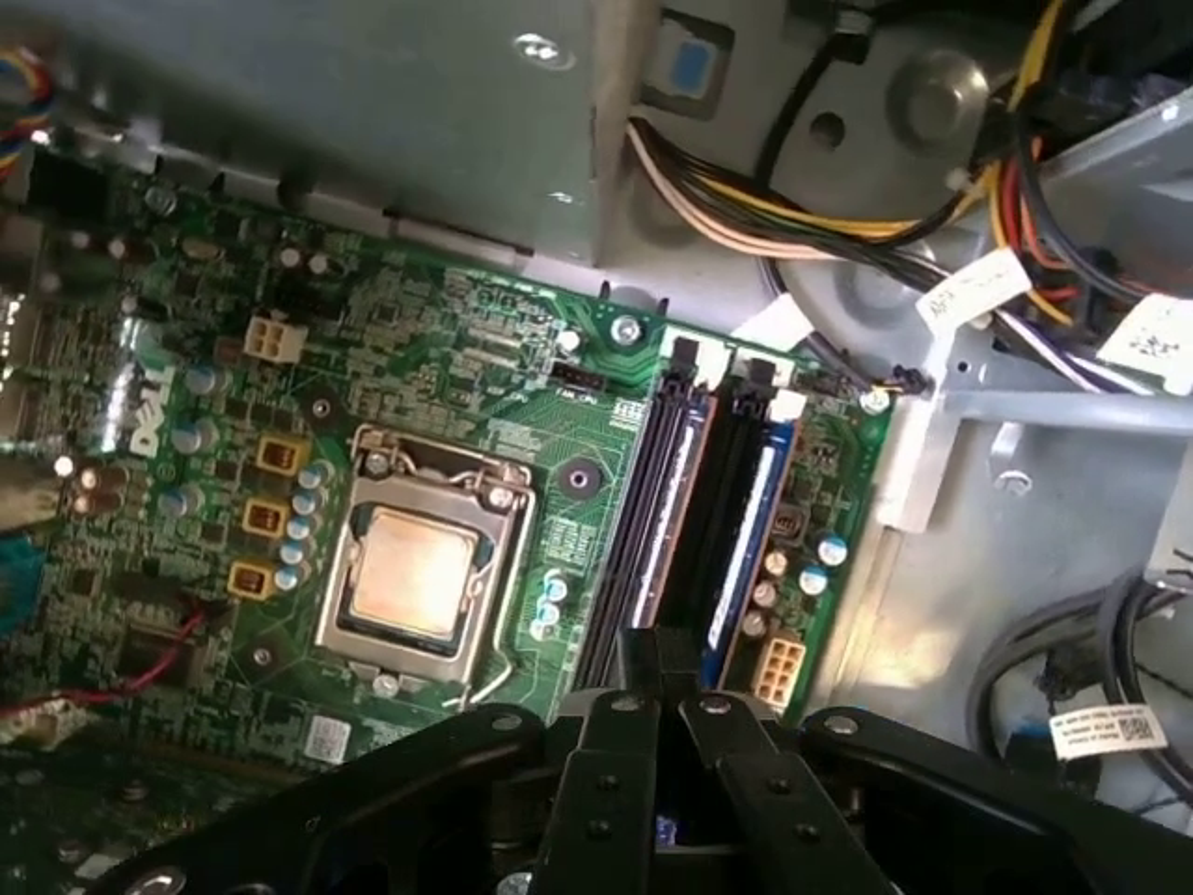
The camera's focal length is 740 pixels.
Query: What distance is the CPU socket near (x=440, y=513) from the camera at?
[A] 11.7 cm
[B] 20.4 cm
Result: [B] 20.4 cm
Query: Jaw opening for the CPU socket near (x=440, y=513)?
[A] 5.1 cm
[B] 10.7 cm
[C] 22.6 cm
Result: [A] 5.1 cm
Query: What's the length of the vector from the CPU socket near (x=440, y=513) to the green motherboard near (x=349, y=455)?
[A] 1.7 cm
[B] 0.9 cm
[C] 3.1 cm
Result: [C] 3.1 cm
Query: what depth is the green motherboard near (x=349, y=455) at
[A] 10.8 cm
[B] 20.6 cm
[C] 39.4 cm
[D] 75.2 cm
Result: [B] 20.6 cm
